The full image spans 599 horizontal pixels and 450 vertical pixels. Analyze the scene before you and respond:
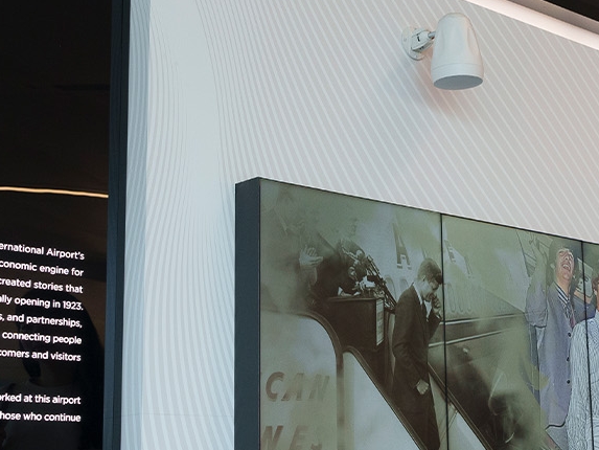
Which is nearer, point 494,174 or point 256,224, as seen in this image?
point 256,224

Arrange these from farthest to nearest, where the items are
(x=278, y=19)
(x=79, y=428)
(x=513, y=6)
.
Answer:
(x=513, y=6) → (x=278, y=19) → (x=79, y=428)

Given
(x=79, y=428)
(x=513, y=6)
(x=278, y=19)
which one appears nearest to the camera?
(x=79, y=428)

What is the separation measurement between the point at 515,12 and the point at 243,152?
47.2 inches

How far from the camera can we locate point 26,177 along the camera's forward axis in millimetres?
2214

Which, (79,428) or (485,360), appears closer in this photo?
(79,428)

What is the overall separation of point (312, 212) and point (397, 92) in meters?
0.50

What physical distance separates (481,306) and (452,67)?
601 millimetres

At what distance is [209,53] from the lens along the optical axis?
2.51m

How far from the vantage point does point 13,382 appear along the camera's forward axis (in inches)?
82.6

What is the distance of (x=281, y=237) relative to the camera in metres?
2.43

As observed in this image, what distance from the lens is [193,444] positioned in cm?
227

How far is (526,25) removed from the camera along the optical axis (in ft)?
10.2

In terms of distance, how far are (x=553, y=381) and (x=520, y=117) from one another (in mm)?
759

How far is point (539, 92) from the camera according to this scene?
123 inches

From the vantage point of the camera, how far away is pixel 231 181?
248cm

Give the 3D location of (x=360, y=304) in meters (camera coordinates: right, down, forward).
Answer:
(0.14, 0.18, 2.52)

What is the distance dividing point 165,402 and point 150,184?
454 mm

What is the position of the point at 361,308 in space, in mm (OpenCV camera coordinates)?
(144, 192, 2515)

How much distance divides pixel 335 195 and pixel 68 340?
709 mm

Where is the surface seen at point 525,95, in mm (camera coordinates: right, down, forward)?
(646, -370, 3095)

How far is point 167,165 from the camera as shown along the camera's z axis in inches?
94.1

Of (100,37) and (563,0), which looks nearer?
(100,37)
